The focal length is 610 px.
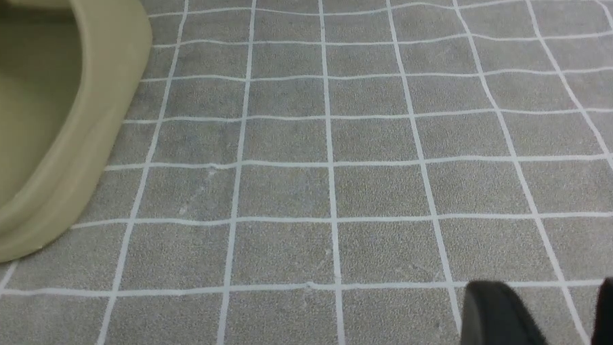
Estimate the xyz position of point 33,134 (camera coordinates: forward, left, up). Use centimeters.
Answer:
(32.7, 14.4, 2.0)

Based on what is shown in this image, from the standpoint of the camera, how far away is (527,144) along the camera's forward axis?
0.317m

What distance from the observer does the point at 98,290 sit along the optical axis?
0.258 m

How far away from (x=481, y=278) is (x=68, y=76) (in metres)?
0.255

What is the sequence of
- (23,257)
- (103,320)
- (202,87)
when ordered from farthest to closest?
(202,87), (23,257), (103,320)

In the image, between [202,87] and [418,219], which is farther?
[202,87]

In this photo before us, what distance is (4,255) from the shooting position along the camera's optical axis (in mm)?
264

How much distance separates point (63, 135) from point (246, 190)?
0.086m

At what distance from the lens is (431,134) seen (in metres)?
0.325

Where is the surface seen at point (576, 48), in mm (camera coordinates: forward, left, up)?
(380, -165, 76)

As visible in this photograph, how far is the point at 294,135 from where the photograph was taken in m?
0.328

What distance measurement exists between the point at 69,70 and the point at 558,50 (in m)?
0.294

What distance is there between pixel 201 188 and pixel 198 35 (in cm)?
14.3

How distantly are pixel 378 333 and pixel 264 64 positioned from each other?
0.648 ft

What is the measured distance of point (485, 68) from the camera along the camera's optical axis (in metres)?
0.367

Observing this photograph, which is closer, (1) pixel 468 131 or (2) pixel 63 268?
(2) pixel 63 268

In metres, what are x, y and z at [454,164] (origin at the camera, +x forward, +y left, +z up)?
(0.308, -0.074, 0.004)

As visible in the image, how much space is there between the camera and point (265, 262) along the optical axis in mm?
266

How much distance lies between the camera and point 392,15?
0.417m

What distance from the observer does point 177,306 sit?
0.823 ft

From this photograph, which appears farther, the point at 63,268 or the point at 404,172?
the point at 404,172

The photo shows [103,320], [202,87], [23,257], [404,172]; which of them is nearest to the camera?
[103,320]

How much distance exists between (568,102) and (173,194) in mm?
219
